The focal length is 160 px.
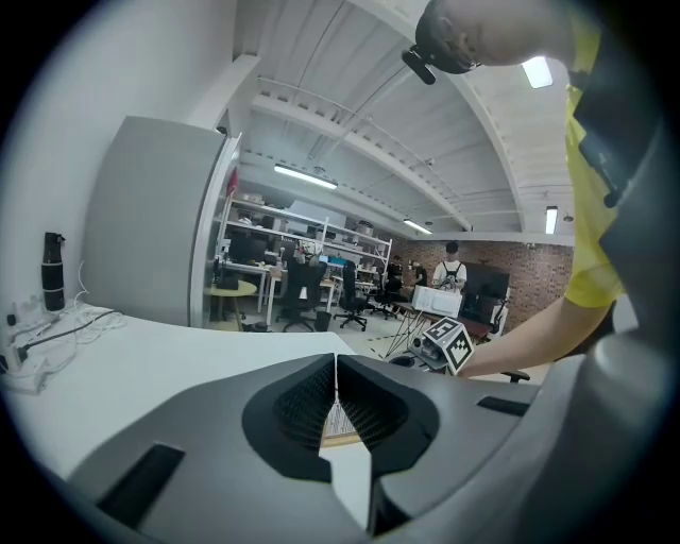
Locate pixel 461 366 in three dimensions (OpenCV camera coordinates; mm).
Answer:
(207, 161, 216)

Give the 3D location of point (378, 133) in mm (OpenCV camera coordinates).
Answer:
(527, -1955, 1805)

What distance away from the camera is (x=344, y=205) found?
419.8 cm

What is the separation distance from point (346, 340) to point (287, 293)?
1108 mm

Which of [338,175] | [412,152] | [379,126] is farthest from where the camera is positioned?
[338,175]

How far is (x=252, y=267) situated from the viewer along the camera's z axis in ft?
7.938

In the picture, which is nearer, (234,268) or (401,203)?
(234,268)

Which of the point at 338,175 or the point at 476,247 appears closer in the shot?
the point at 338,175

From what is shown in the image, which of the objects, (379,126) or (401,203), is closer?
(379,126)

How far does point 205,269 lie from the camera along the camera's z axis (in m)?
0.539

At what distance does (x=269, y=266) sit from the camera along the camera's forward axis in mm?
2783

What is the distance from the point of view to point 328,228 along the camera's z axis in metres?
3.840

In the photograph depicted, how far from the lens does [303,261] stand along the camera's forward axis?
1913 mm

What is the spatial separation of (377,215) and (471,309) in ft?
12.083

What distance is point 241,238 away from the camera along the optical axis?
2.495 m

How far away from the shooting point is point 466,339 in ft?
0.754

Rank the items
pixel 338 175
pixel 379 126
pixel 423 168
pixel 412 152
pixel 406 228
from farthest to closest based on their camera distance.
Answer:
pixel 406 228, pixel 338 175, pixel 423 168, pixel 412 152, pixel 379 126

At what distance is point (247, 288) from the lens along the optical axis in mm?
1306

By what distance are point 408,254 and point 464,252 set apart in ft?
6.565

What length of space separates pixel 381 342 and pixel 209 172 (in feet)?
9.027

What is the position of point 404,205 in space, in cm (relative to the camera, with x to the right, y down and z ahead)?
(174.1, -185.8, 408.4)

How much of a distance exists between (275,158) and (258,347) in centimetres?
377.1

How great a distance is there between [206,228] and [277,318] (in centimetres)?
219.1
